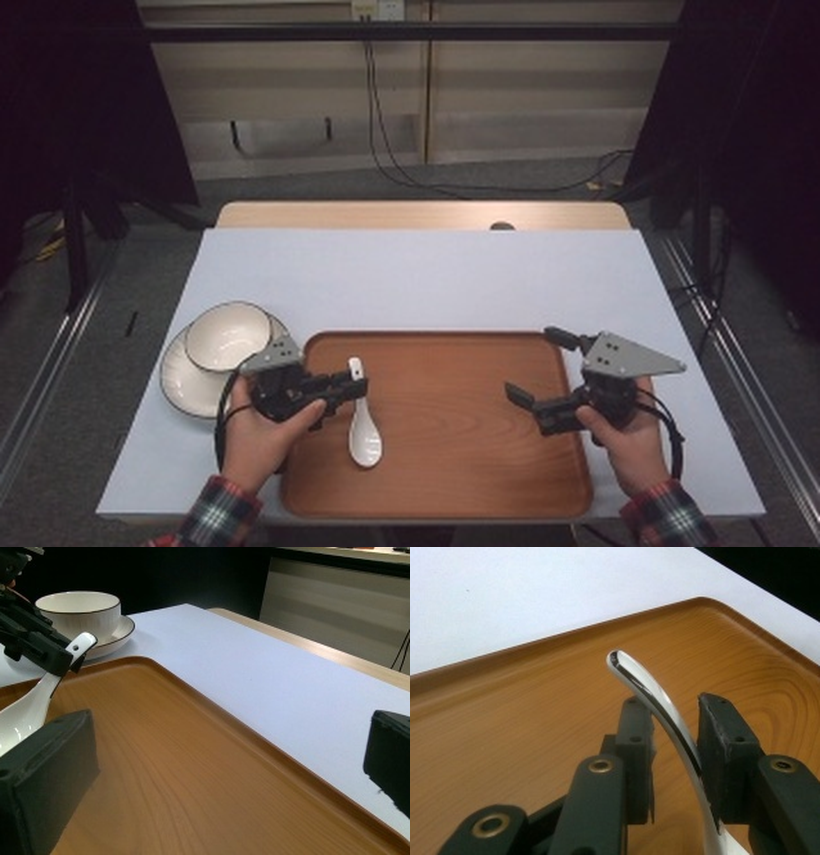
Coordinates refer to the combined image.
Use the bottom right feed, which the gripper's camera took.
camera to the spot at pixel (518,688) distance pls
0.182 meters.

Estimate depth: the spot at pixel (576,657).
0.217 meters.

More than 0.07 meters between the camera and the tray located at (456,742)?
Yes.

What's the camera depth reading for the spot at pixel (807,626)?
0.431 meters.

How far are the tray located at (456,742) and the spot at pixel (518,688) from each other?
0.047 meters.

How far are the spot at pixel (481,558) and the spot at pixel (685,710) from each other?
0.232 meters.

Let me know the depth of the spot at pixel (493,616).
0.230 meters.

